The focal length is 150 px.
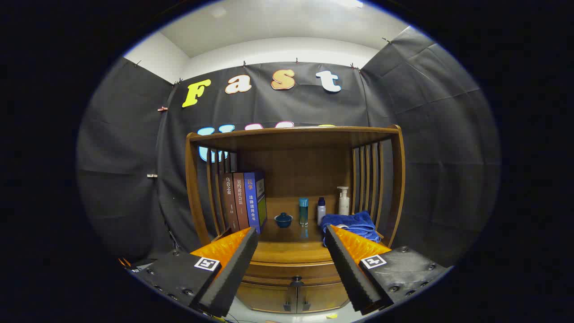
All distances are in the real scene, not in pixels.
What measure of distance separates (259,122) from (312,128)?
87.3 centimetres

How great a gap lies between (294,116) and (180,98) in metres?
1.220

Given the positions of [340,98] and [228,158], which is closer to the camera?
[228,158]

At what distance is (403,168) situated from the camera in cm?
30.7

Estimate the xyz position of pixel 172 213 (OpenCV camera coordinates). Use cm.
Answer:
(-106.8, 48.0, 94.2)

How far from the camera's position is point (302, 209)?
572mm

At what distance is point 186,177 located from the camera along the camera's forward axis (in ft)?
1.055

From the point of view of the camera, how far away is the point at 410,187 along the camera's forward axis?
69.6 centimetres

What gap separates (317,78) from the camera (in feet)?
3.717

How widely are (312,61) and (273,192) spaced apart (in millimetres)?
1566

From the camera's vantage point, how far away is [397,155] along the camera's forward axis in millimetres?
322

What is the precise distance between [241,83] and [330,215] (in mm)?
1395

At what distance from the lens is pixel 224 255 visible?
0.265 feet

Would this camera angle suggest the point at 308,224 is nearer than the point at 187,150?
No

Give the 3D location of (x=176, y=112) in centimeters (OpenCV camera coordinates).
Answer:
(-108.8, -60.8, 99.2)

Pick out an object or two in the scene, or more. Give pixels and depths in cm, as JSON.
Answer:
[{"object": "drawer", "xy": [291, 270], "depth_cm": 29.7}, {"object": "wooden cabinet", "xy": [293, 188], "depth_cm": 67.4}, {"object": "countertop", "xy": [291, 249], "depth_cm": 39.2}]

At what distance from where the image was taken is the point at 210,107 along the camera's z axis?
1.048 meters

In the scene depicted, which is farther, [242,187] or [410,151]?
[410,151]
